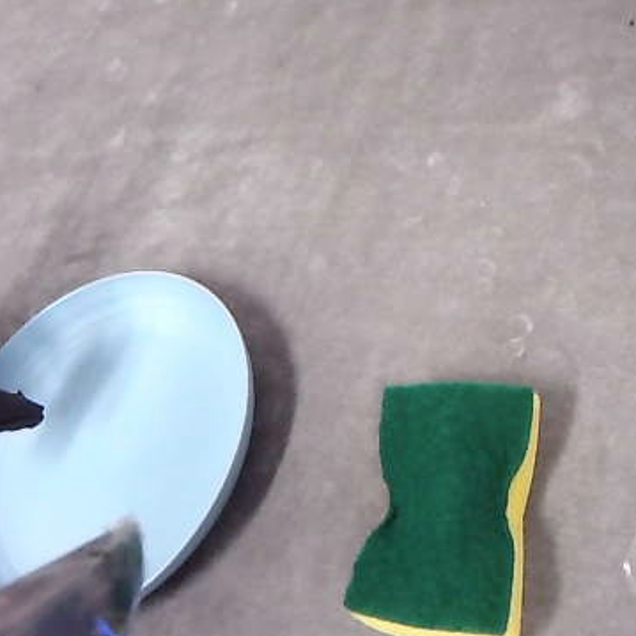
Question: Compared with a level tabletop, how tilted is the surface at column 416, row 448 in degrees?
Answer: 15

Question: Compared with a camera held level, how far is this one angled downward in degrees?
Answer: 48

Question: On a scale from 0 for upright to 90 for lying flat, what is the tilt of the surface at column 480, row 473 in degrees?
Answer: 66

